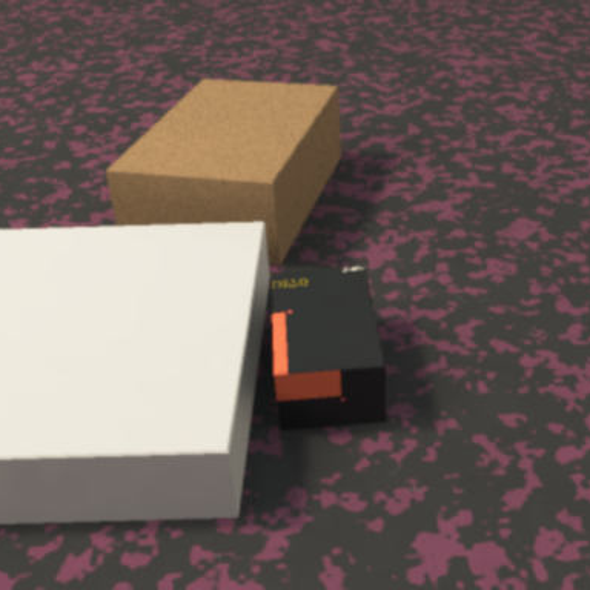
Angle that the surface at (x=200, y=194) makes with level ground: 90 deg
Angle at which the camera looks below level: 33 deg
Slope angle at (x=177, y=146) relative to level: 0 deg
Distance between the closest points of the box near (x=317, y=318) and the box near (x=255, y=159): 5.7 cm
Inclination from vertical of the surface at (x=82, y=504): 0 deg
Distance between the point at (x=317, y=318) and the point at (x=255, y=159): 13.4 cm
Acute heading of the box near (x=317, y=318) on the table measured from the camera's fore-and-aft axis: 0 deg
